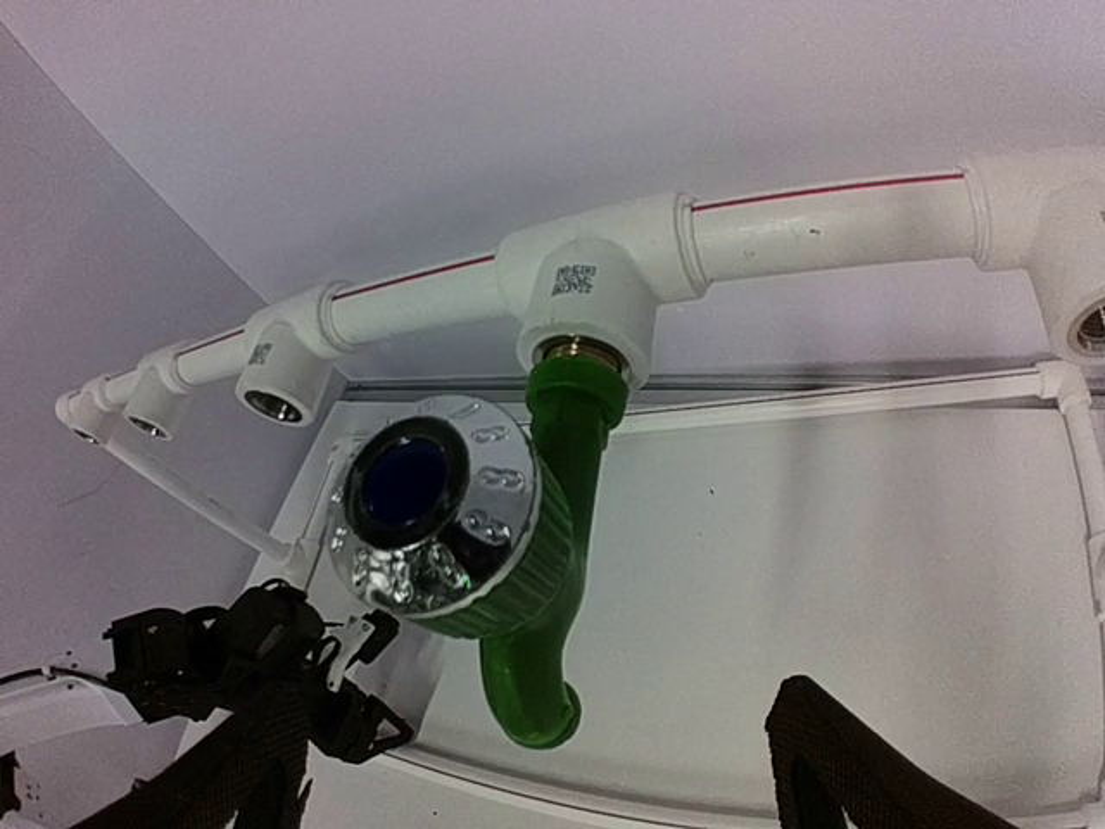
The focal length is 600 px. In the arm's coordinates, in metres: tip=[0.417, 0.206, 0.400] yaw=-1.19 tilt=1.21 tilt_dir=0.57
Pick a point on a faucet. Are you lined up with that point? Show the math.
Faucet: pixel (556, 518)
Where the gripper would land if it went straight down: (776, 786)
Offset right in the picture ≈ 0.004 m
Offset up in the picture ≈ 0.036 m
Picture right, in the arm's axes = (cos(yaw), sin(yaw)) = (cos(-1.19), sin(-1.19)) = (0.372, -0.928)
Picture up, in the arm's axes = (-sin(yaw), cos(yaw)) = (0.928, 0.372)
Move = offset right · picture right + offset up · picture up = 0.004 · (0.372, -0.928) + 0.036 · (0.928, 0.372) = (0.035, 0.010) m
Target = tip + move = (0.417, 0.206) + (0.035, 0.010) = (0.452, 0.216) m
Length of the move = √(0.035² + 0.010²) = 0.036 m
Lined up (within 0.02 m)? 0.036 ≥ 0.02, so no
